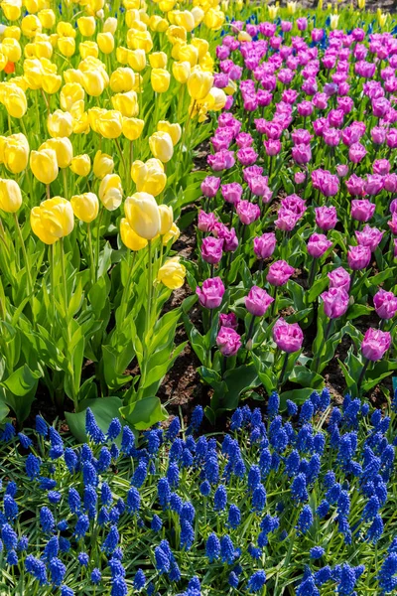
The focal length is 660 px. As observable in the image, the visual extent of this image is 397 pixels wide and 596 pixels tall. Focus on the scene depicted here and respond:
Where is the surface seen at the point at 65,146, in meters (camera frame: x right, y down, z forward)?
(-0.45, -0.51, 2.21)

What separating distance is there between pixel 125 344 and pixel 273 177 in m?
1.80

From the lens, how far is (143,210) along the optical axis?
186cm

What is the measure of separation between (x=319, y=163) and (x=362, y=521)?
7.93ft

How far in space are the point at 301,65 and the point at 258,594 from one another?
4.24 metres

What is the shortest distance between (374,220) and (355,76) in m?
2.11

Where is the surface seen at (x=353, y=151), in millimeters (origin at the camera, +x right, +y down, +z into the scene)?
(790, -745, 3354)

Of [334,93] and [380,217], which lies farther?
[334,93]

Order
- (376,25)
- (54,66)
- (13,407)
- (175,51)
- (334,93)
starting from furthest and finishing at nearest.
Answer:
(376,25) > (334,93) > (175,51) > (54,66) > (13,407)

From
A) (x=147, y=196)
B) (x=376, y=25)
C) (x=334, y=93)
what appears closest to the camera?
(x=147, y=196)

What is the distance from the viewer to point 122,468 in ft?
7.42

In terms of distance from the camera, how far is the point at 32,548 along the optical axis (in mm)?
2008

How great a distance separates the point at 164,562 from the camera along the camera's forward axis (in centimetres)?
166

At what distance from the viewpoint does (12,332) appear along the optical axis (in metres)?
2.24

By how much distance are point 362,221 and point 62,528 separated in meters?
1.91

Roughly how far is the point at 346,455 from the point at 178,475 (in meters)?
0.53

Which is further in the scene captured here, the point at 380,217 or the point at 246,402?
the point at 380,217

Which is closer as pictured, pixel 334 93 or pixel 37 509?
pixel 37 509

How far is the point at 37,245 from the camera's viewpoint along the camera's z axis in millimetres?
2705

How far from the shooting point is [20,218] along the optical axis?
126 inches

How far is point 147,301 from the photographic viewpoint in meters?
2.35

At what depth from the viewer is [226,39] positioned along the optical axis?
5254 millimetres

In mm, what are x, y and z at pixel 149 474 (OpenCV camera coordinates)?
(-161, 579, 2164)
